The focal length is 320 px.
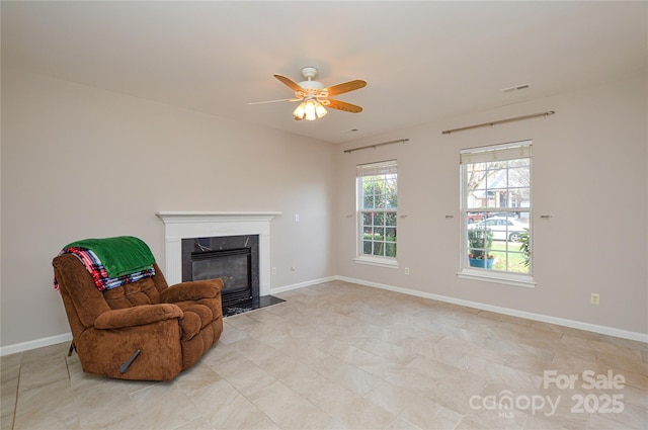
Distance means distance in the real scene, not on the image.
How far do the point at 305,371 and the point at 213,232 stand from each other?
2.45 m

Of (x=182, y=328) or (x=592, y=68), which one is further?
(x=592, y=68)

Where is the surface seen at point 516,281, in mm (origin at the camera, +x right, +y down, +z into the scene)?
(2364, 819, 3861)

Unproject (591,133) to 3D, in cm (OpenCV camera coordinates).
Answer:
(288, -88, 338)

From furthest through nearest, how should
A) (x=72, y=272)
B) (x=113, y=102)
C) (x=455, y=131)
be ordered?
(x=455, y=131)
(x=113, y=102)
(x=72, y=272)

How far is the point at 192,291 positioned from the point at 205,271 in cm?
131

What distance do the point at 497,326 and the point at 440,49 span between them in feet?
9.62

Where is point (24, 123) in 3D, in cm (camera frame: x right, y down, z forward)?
(-283, -86, 298)

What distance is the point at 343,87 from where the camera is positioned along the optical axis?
8.62ft

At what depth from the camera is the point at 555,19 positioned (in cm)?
223

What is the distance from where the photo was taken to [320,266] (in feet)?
18.7

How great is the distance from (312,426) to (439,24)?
284 centimetres

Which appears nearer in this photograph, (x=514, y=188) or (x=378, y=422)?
(x=378, y=422)

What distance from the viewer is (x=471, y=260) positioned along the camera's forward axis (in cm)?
436

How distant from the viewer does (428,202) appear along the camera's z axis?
15.4ft

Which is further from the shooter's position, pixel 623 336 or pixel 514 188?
pixel 514 188

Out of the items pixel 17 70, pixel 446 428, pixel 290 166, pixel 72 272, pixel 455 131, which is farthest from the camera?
pixel 290 166

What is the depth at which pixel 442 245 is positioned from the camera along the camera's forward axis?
179 inches

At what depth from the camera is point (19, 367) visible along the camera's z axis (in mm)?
2623

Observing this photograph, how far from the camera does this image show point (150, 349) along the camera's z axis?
231cm

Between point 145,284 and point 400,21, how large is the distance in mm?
3140

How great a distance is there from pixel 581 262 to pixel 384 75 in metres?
2.95

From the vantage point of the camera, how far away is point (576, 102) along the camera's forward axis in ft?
11.4
